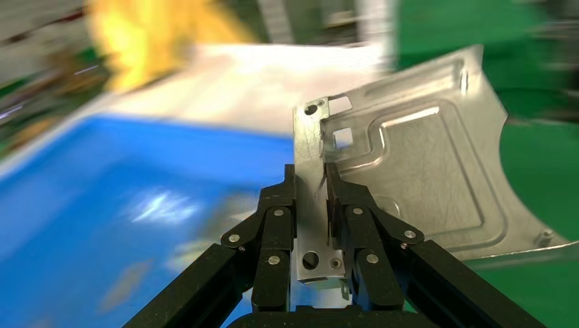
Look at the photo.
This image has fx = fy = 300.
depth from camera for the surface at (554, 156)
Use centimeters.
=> 62cm
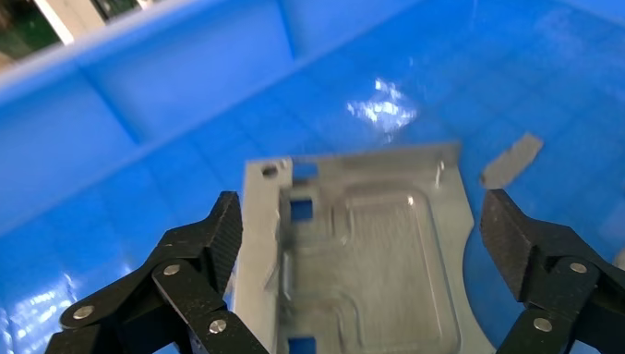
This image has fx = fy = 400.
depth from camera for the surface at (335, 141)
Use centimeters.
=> 35cm
